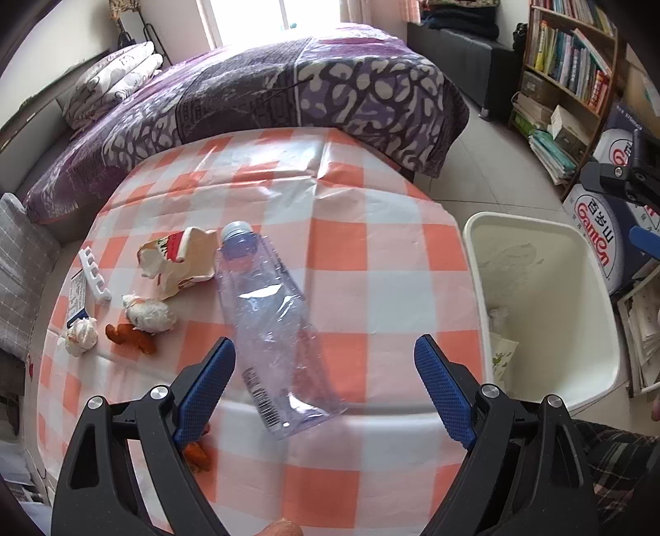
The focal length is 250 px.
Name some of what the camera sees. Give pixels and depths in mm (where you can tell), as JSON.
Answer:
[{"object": "white strip", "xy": [94, 269]}, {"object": "purple blanket", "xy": [267, 86], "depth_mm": 361}, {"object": "torn paper carton", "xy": [180, 259], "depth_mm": 176}, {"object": "orange-checked table", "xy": [371, 264], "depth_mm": 225}, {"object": "clear plastic bottle", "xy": [272, 316]}]

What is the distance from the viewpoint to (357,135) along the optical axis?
0.414 m

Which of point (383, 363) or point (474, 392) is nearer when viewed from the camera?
point (474, 392)

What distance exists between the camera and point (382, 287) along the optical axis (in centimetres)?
21.2

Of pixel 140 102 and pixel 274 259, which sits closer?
pixel 274 259

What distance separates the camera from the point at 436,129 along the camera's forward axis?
382mm

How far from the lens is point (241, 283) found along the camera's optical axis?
0.184 m

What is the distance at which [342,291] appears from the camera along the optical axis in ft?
0.706

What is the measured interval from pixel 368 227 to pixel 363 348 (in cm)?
11.9

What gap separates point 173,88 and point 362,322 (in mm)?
711

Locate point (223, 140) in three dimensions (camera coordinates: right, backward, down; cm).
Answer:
(-18.0, -38.2, -23.5)

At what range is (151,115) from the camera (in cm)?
39.4

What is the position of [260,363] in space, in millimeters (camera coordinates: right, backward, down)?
(-51, -189, 72)

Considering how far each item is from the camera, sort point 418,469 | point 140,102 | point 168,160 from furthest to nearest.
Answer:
point 140,102 → point 168,160 → point 418,469

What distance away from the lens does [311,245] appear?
0.237 meters

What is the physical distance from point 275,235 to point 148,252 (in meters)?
0.132

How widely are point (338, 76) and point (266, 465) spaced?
0.532m

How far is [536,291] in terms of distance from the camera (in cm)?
31.8
